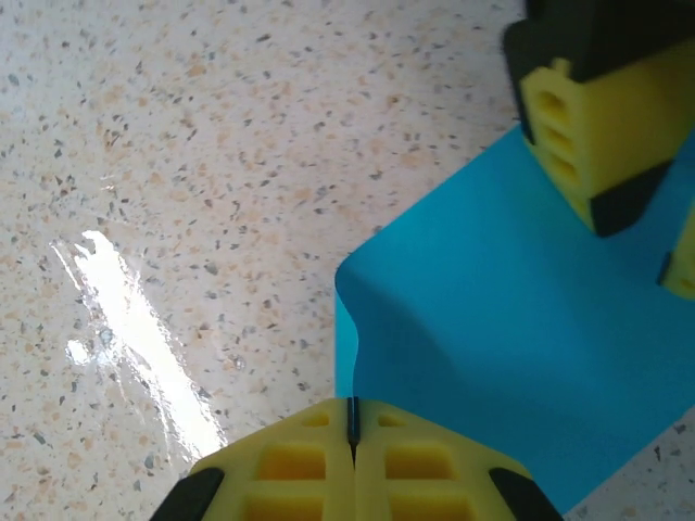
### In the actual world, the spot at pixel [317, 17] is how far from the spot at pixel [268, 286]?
Approximately 9.0 centimetres.

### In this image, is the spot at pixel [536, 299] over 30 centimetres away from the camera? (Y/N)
N

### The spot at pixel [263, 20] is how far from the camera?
Depth: 13.9 centimetres.

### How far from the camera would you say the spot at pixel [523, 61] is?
It's roughly 10.0 centimetres from the lens.

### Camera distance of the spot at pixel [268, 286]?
I'd estimate 13.1 centimetres.

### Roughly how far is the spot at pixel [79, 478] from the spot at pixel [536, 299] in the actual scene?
Straight line: 14.7 centimetres.

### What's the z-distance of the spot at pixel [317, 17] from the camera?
13.9 centimetres.

